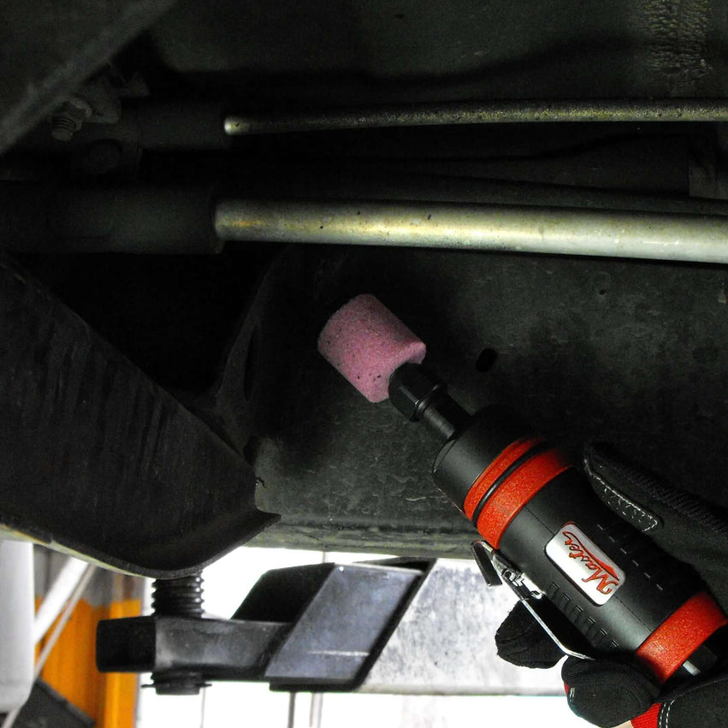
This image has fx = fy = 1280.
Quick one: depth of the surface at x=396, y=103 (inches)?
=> 19.9
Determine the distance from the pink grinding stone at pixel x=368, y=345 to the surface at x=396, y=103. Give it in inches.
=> 4.0
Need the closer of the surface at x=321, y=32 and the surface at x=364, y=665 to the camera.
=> surface at x=321, y=32
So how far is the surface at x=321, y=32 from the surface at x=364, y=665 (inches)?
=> 14.8
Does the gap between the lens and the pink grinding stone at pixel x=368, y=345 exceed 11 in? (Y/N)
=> Y.
